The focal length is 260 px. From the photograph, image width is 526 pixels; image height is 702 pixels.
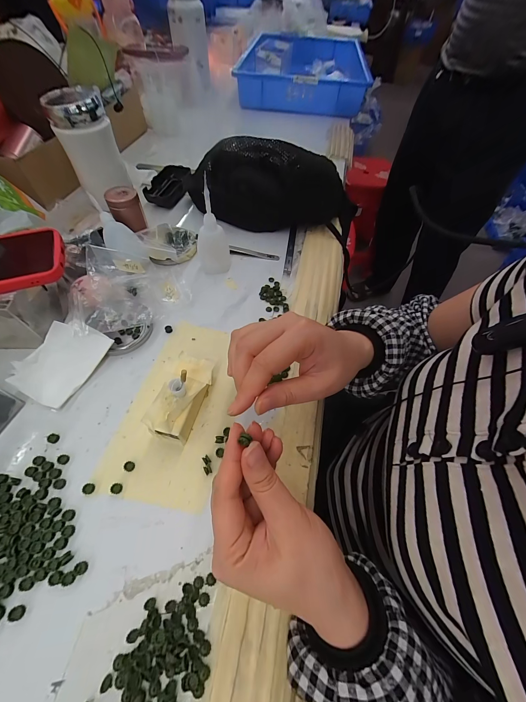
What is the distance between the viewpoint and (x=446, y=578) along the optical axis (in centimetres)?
16.5

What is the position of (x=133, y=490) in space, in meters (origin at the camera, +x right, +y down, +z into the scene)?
(-0.117, 0.125, 0.238)

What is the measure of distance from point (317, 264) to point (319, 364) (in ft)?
0.815

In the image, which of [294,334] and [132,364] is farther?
[132,364]

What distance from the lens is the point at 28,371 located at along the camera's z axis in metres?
0.280

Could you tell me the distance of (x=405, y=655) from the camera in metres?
0.156

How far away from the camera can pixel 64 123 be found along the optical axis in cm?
35.7

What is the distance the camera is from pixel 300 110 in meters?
0.767

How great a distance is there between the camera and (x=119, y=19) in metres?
0.733

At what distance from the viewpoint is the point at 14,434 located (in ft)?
0.837

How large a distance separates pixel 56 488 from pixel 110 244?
290mm

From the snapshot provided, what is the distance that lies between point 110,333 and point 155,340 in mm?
48

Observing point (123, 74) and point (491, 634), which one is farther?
point (123, 74)

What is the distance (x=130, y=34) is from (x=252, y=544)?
1.262 metres

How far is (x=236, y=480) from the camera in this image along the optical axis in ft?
0.547

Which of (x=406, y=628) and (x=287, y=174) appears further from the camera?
(x=287, y=174)

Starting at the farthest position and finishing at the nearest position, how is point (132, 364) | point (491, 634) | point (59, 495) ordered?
point (132, 364) → point (59, 495) → point (491, 634)

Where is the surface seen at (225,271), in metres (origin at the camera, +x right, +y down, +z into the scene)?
(-0.057, -0.121, 0.394)

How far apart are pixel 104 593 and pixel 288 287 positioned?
0.365 metres

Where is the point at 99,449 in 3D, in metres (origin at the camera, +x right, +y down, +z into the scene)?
(-0.158, 0.094, 0.254)

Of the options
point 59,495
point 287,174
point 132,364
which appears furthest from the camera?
point 287,174

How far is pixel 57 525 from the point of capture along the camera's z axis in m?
0.218

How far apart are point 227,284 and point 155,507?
281 millimetres
